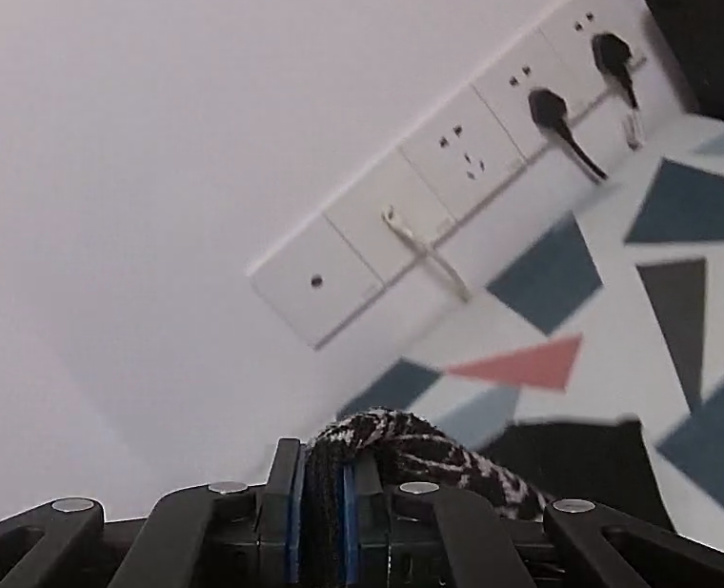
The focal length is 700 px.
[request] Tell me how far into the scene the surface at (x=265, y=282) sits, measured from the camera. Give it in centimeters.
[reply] 62.8 cm
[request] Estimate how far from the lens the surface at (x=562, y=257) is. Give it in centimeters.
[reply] 61.6 cm
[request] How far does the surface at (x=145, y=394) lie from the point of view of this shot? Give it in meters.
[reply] 0.636 m
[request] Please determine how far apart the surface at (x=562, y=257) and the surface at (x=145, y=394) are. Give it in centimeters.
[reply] 39.5 cm
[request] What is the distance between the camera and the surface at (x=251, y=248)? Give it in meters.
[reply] 0.617 m
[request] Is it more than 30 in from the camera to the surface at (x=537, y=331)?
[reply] No
